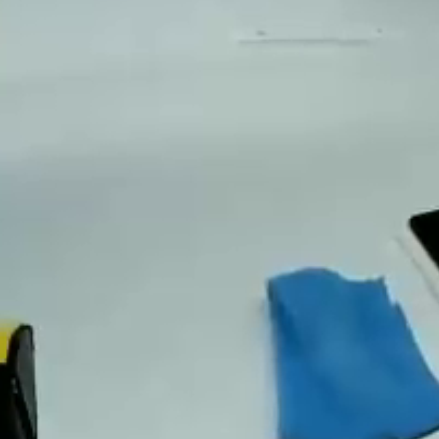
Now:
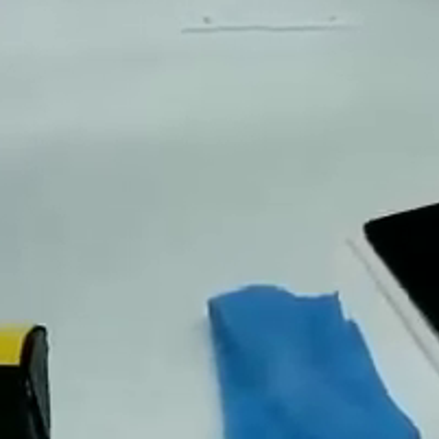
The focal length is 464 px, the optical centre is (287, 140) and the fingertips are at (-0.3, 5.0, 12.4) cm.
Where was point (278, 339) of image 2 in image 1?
[329, 318]
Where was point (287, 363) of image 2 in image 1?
[337, 340]
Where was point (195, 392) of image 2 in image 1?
[251, 365]
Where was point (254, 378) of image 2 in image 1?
[306, 353]
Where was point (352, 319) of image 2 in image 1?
[397, 302]
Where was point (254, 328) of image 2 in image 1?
[308, 307]
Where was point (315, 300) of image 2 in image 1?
[363, 283]
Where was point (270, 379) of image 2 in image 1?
[321, 353]
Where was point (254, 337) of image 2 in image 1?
[307, 315]
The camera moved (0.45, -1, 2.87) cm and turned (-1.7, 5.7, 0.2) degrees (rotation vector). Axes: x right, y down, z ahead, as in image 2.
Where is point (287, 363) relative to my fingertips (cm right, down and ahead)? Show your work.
Match in image 1: (337, 340)
Lens distortion: too large to triangulate
Estimated depth ≈ 21.8 cm
Right of the camera ≈ 0.0 cm
Down from the camera ≈ 11.5 cm
From the fingertips = (right, down, depth) − fingertips = (0.0, 11.5, 21.8) − (-0.3, 5.0, 12.4) = (0.3, 6.5, 9.4) cm
Between the fingers? no
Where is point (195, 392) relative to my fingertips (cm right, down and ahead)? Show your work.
Match in image 1: (251, 365)
Lens distortion: too large to triangulate
Estimated depth ≈ 20.5 cm
Right of the camera ≈ -4.6 cm
Down from the camera ≈ 12.7 cm
From the fingertips = (right, down, depth) − fingertips = (-4.6, 12.7, 20.5) − (-0.3, 5.0, 12.4) = (-4.3, 7.7, 8.1) cm
Between the fingers? no
